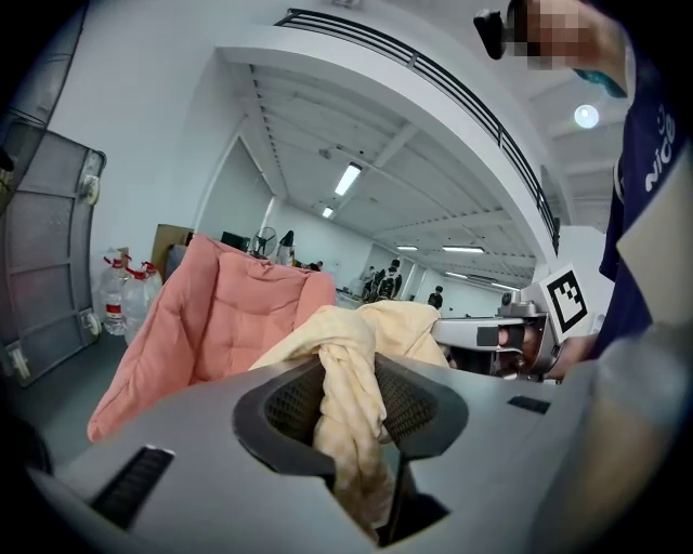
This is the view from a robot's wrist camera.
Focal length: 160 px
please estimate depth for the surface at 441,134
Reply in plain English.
I'd say 1117 mm.
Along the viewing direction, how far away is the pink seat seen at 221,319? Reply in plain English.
It's 528 mm away.
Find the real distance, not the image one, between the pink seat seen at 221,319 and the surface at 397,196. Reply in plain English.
3534 mm
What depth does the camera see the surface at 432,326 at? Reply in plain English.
The surface at 432,326 sits about 161 mm away.
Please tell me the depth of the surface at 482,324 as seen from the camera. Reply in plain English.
127 mm or so.
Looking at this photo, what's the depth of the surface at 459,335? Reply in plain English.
Its depth is about 139 mm.
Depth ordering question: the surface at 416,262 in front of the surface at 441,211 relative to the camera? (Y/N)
N.
